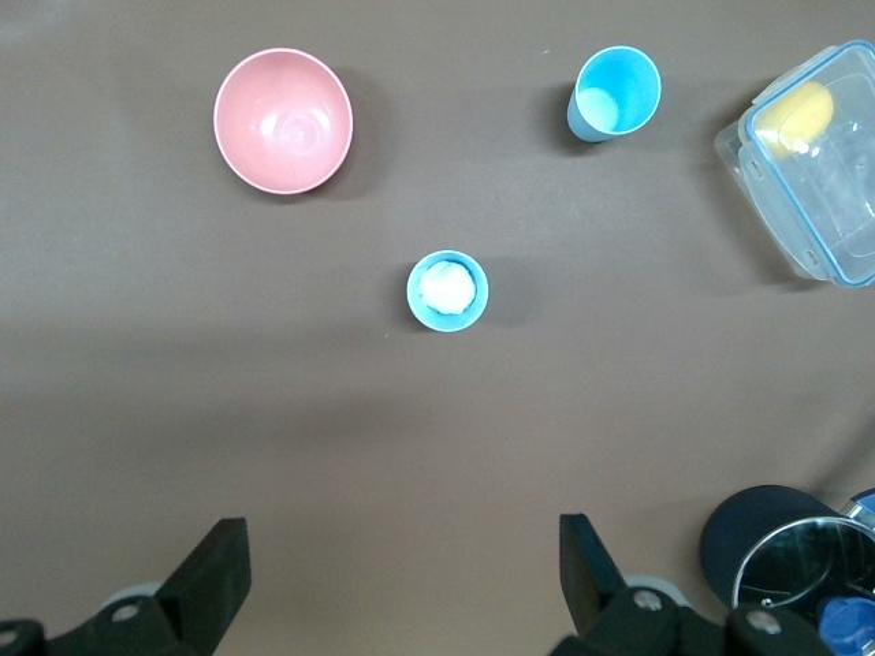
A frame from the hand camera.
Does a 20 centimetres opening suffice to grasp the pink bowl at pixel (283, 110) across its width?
Yes.
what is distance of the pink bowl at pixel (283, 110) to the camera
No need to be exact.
0.55 metres.
